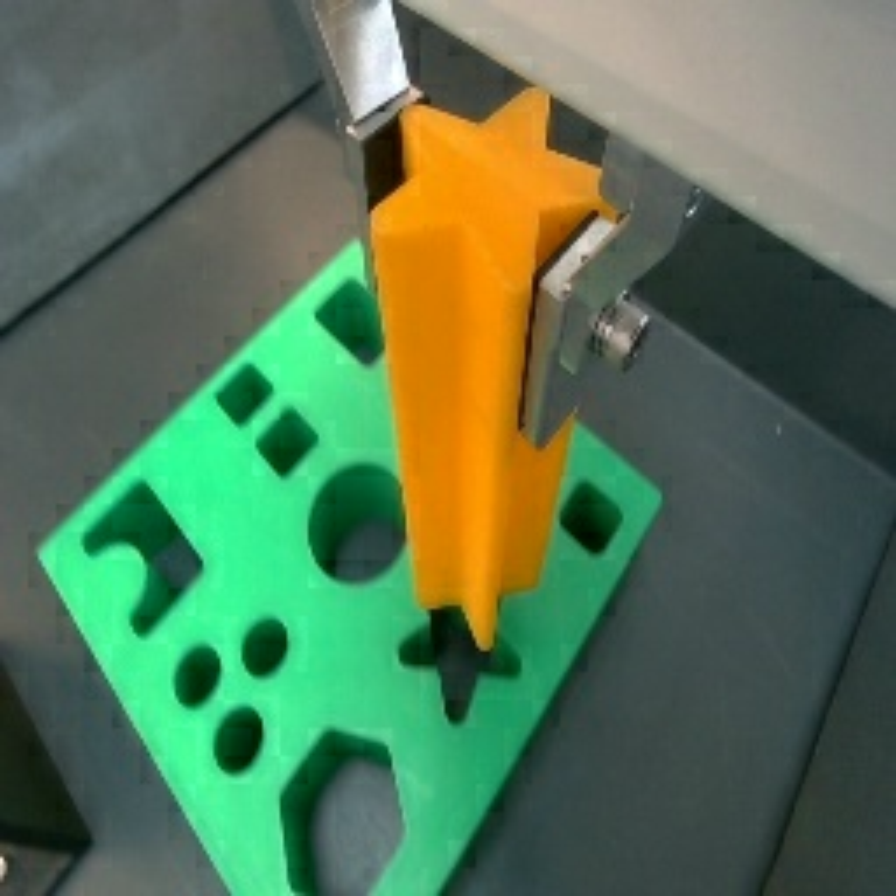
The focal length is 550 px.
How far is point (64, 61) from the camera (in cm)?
42.0
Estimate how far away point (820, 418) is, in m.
0.34
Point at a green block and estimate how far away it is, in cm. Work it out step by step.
Location: (208, 582)
Edge pixels: (143, 448), (520, 750)
Size in pixels = √((520 − 143)² + (750 − 448)²) = 483 px
True size ≈ 22.7 cm
Depth = focal length × true size / size in pixels = 550 × 22.7 / 483 = 25.8 cm
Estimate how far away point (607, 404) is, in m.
0.36
